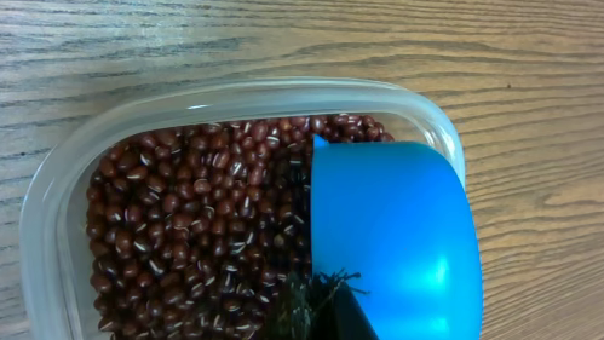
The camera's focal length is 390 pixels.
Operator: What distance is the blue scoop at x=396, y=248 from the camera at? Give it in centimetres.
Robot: Approximately 10.2 centimetres.
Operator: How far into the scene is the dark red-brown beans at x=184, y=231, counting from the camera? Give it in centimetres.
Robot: About 15.0 centimetres from the camera.
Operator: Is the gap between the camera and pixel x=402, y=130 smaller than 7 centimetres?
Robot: no
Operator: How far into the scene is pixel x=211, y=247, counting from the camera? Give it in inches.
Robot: It's about 6.0 inches away.
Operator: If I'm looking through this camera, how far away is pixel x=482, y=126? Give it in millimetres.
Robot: Somewhere near 264 millimetres.
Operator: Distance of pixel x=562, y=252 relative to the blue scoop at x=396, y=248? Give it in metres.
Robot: Looks like 0.306 metres.
